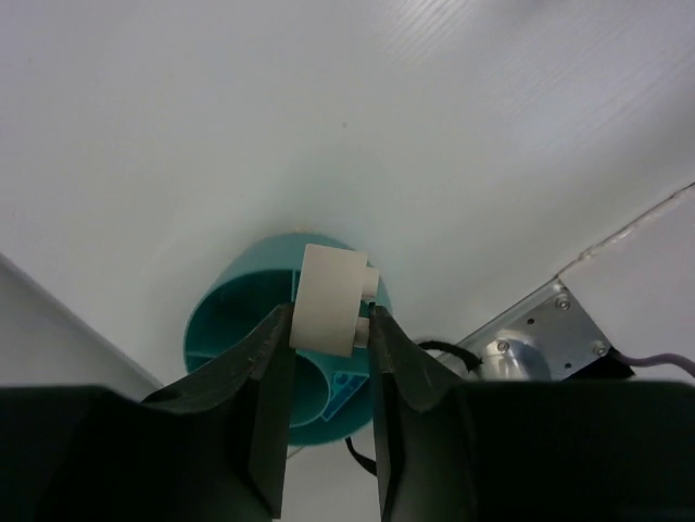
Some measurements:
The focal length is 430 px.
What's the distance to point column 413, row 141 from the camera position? 320 millimetres
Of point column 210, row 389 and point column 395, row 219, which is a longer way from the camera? point column 395, row 219
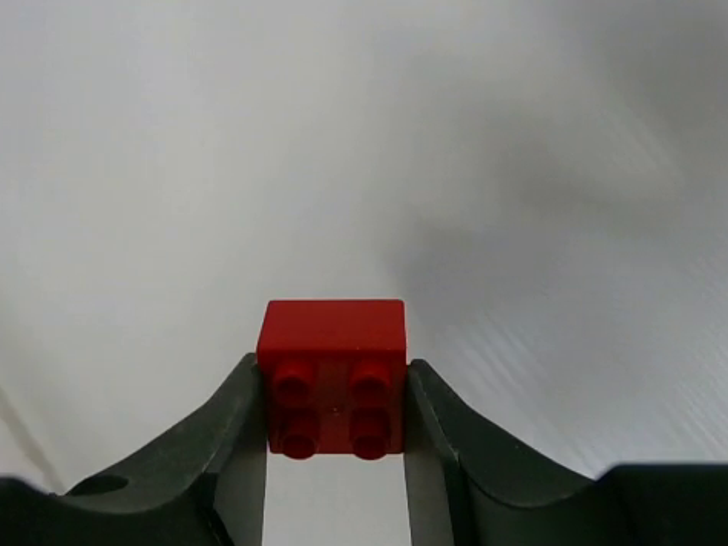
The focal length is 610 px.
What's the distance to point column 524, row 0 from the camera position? 197 millimetres
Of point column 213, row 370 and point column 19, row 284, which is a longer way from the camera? point column 19, row 284
